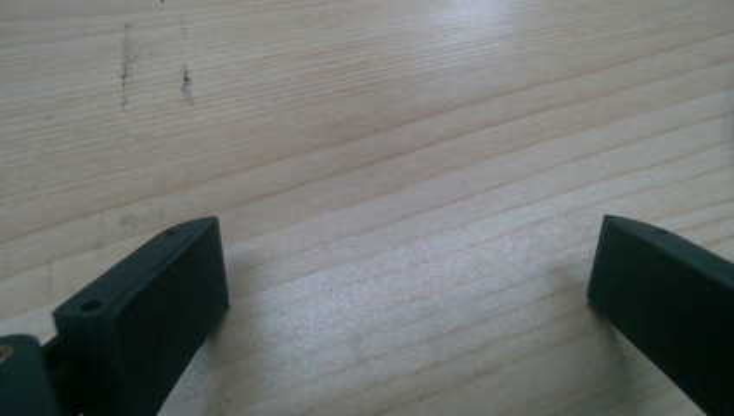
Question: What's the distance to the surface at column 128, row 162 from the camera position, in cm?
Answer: Estimated at 11.8 cm.

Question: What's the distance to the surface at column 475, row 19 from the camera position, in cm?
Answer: Estimated at 14.3 cm.

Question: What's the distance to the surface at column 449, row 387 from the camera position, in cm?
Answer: Estimated at 9.1 cm.

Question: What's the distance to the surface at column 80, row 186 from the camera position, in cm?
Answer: Estimated at 11.4 cm.

